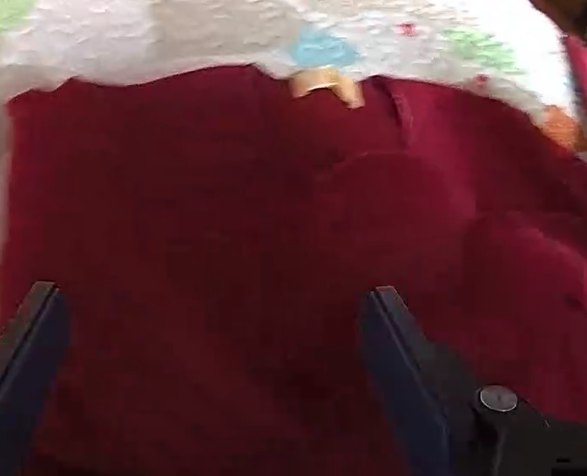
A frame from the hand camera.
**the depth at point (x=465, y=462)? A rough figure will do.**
Roughly 3 in.

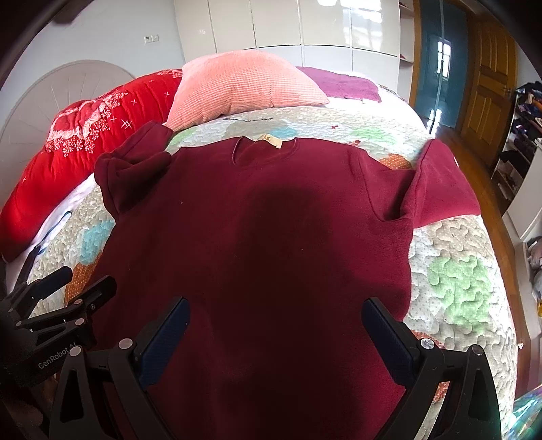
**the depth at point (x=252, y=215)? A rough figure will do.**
Roughly 8 in.

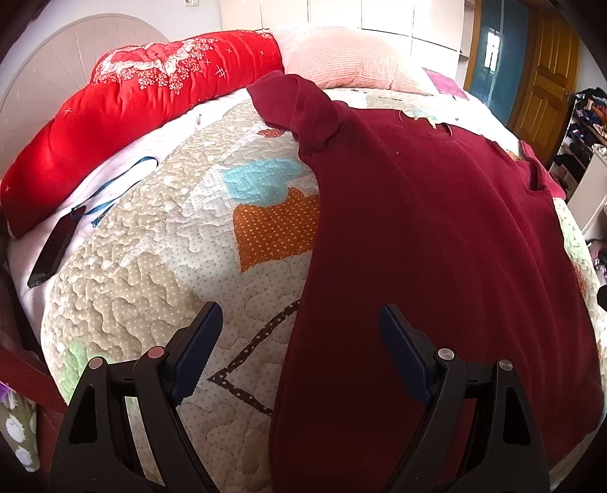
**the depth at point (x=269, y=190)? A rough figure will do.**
Roughly 9 in.

